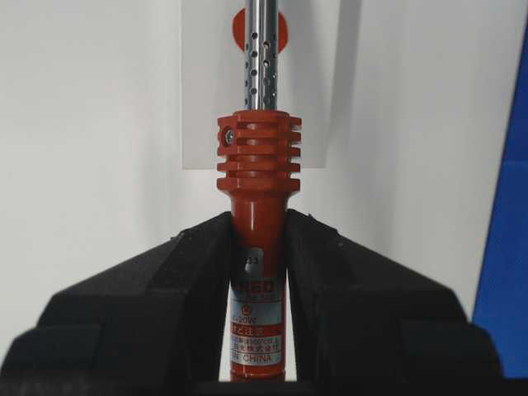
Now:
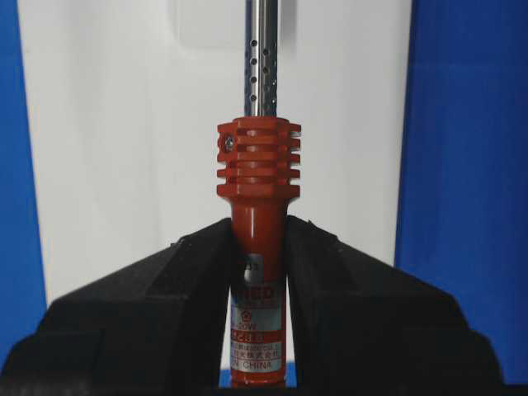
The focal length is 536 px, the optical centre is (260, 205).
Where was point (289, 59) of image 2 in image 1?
[337, 174]
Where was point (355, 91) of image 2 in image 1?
[425, 212]
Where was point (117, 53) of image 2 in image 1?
[100, 169]
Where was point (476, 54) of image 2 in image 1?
out of view
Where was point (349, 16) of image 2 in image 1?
[424, 115]
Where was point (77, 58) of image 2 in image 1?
[46, 178]
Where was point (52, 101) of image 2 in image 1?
[12, 231]
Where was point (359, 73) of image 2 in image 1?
[431, 189]
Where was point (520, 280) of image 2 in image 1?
out of view
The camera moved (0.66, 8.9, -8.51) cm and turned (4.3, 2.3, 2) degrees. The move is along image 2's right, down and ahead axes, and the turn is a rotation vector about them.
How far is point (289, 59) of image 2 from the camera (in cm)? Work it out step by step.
In image 1: (337, 174)
Lens distortion: small
With the camera's turn undone = (337, 174) rotated by (-4.3, -2.3, -2) degrees = (315, 212)
Disparity in y = 212 - 59 = 153 px
Pixels from centre = 212 - 205 = 7 px
Depth = (focal length · move down - pixels from centre · move ahead) / disparity = (536 · 8.9 - 7 · (-8.51)) / 153 = (4770.4 - (-59.57)) / 153 = 4829.97 / 153 = 31.6 cm
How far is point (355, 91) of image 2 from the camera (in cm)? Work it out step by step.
In image 1: (425, 212)
Lens distortion: small
With the camera's turn undone = (425, 212) rotated by (-4.3, -2.3, -2) degrees = (403, 247)
Disparity in y = 247 - 91 = 156 px
Pixels from centre = 247 - 205 = 42 px
Depth = (focal length · move down - pixels from centre · move ahead) / disparity = (536 · 8.9 - 42 · (-8.51)) / 156 = (4770.4 - (-357.42)) / 156 = 5127.82 / 156 = 32.9 cm
